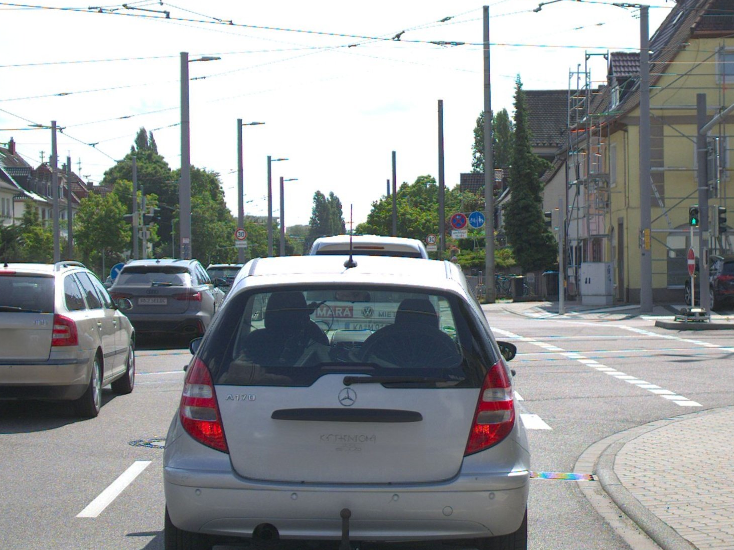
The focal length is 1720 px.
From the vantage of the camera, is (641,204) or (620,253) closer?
(641,204)

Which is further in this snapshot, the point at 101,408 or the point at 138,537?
the point at 101,408

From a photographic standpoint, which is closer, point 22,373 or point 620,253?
point 22,373

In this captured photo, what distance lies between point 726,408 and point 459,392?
11.4m

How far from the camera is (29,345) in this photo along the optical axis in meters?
15.2

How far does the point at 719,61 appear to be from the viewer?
56588mm

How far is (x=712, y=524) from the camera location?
10.2 metres

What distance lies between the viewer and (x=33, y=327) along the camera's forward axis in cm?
1514

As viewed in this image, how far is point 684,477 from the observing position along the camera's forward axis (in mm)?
12484

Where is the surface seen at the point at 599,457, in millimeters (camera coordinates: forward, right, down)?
(14107, 1910, 1495)

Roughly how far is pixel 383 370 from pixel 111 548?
1791 millimetres

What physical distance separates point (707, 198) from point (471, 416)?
50.3m

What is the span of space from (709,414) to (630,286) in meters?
42.4

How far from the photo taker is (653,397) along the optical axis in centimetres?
1960

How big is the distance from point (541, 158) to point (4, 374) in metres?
63.9

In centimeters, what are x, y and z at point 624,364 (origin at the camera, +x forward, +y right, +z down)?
(2478, 372, 129)

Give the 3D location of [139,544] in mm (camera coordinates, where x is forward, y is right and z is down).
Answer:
(9455, -1248, 1469)

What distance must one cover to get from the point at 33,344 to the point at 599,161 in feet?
182

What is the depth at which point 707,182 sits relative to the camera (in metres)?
56.7

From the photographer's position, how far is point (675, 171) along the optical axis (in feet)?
186

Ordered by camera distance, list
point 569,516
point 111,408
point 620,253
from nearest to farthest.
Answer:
point 569,516 < point 111,408 < point 620,253

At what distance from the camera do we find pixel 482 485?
24.8ft

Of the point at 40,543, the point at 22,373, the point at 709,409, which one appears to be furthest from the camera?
the point at 709,409
